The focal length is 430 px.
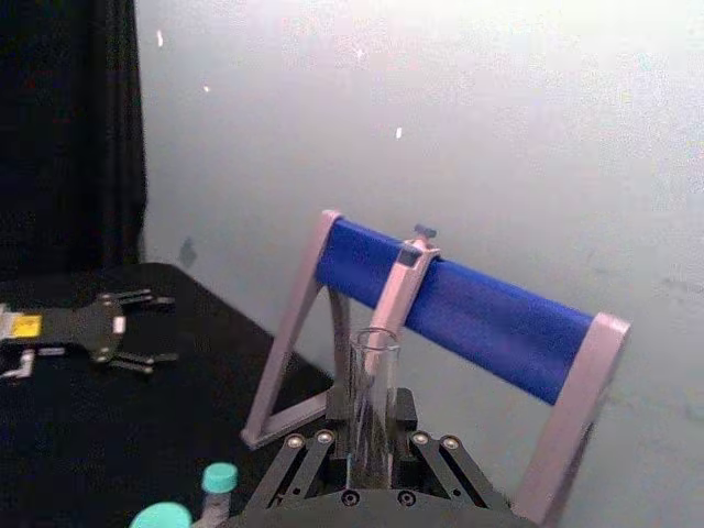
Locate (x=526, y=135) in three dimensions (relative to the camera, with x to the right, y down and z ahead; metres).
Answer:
(0.168, -0.122, 0.410)

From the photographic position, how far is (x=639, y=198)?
35.6 cm

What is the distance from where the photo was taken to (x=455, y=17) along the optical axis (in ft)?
1.436

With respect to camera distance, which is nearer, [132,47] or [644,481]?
[644,481]

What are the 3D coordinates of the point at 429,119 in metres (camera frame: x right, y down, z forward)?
(0.089, -0.160, 0.477)

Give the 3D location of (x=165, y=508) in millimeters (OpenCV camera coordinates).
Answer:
(-115, 154, 270)

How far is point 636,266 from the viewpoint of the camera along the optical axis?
0.364m

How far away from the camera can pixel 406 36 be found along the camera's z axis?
480 mm

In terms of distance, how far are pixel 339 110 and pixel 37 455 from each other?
1.687 feet

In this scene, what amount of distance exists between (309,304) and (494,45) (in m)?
0.318

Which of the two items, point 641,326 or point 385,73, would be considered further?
point 385,73

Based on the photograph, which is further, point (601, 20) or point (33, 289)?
point (33, 289)

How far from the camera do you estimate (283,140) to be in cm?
64.8

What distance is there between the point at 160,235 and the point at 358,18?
0.675m

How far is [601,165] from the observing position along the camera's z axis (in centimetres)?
37.1

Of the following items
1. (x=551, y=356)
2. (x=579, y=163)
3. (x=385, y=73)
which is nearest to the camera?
(x=551, y=356)

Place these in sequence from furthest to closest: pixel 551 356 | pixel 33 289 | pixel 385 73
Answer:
pixel 33 289 → pixel 385 73 → pixel 551 356

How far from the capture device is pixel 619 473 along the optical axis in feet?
1.301

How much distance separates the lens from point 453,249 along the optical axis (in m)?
0.483

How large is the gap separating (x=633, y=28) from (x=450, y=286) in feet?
0.824

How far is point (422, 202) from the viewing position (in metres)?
0.500

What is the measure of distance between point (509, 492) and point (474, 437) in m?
0.067

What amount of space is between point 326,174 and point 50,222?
2.276 ft
